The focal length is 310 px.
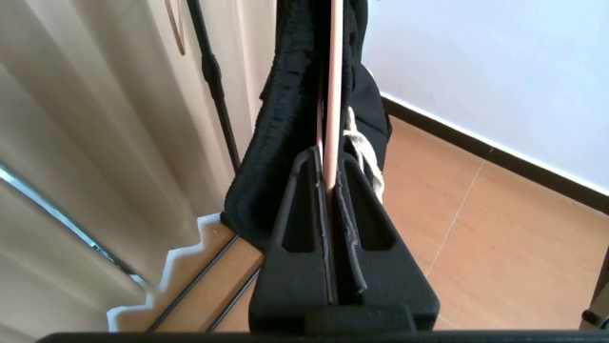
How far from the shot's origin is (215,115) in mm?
1027

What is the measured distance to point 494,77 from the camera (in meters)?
1.269

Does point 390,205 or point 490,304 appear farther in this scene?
point 390,205

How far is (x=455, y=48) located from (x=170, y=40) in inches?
44.24

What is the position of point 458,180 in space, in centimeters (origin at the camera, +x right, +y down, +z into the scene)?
(72.8, 3.8, 144.1)

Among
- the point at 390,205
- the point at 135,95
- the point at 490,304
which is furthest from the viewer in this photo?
the point at 390,205

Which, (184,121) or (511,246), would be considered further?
(511,246)

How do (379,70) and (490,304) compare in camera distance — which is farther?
(379,70)

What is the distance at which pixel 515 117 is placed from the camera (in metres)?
1.322

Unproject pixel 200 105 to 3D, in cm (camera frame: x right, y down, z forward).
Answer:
(-31.0, -20.5, 94.7)

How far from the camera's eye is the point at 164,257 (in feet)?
3.727

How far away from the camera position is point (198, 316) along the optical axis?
1.067 m

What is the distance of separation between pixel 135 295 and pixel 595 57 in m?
1.722

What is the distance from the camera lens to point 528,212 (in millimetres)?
1318

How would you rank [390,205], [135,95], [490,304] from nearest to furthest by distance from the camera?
[135,95]
[490,304]
[390,205]

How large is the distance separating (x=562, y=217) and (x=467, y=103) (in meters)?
0.622

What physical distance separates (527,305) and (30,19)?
154.0 cm

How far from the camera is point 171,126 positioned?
2.891 feet

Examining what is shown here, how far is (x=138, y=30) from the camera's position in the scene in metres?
0.653

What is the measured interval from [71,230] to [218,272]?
1.773 feet

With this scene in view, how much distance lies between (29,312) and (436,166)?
1.556m

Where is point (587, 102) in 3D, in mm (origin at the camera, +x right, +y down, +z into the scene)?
(1034, -253, 1116)

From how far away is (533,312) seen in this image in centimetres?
106.9
